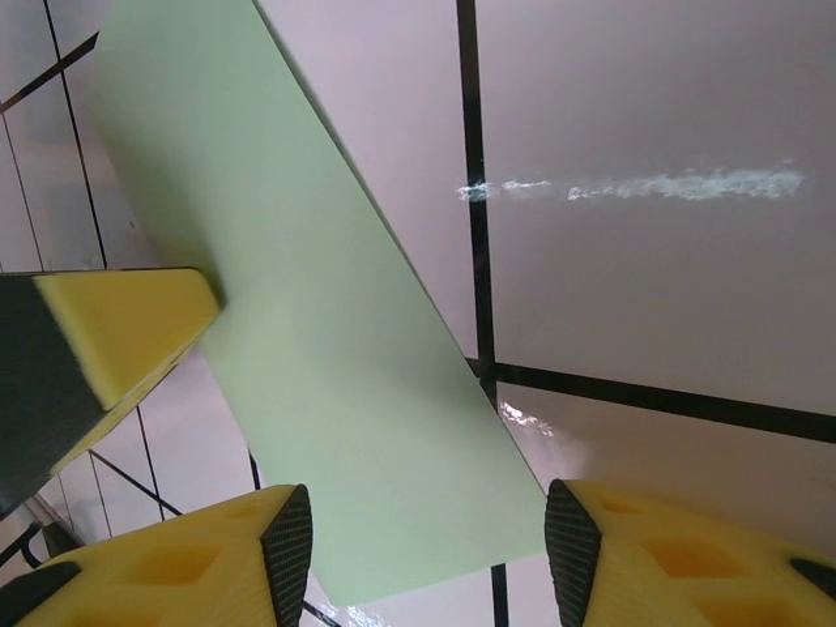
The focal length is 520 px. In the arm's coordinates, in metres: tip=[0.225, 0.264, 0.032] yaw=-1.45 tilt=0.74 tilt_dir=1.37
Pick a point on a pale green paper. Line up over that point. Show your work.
Pale green paper: pixel (358, 404)
Where the gripper would land: (494, 462)
Offset right in the image ≈ -0.041 m
Offset up in the image ≈ 0.003 m
Image right, in the arm's axes = (cos(yaw), sin(yaw)) = (cos(-1.45), sin(-1.45)) = (0.121, -0.993)
Image up, in the arm's axes = (-sin(yaw), cos(yaw)) = (0.993, 0.121)
Move = offset right * image right + offset up * image up = -0.041 * (0.121, -0.993) + 0.003 * (0.993, 0.121) = (-0.002, 0.041) m
Target = tip + move = (0.225, 0.264) + (-0.002, 0.041) = (0.223, 0.305) m
Distance to move = sqrt((-0.002)^2 + 0.041^2) = 0.041 m
Lined up to begin with (within 0.02 m)? 0.041 >= 0.02, so no
